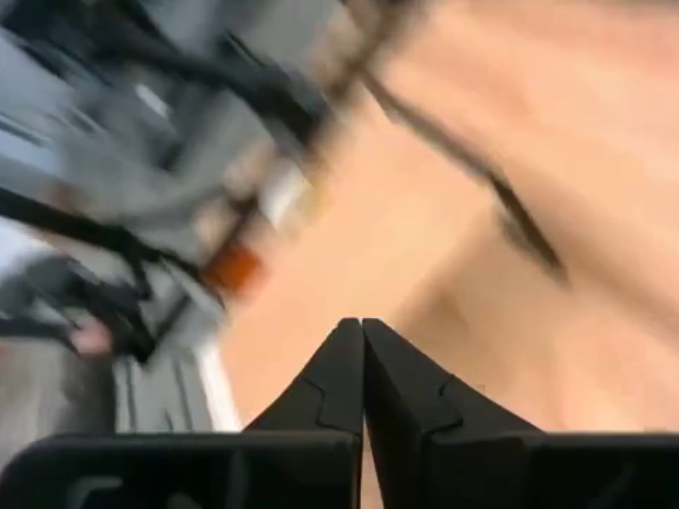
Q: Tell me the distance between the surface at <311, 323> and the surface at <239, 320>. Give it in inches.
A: 5.1 in
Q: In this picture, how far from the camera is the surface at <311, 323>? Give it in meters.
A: 0.465 m
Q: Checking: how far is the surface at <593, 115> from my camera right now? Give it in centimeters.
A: 49.2 cm
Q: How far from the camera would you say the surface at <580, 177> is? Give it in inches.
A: 18.9 in
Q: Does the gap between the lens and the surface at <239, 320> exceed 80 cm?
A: No
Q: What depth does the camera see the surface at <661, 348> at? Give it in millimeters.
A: 386 mm
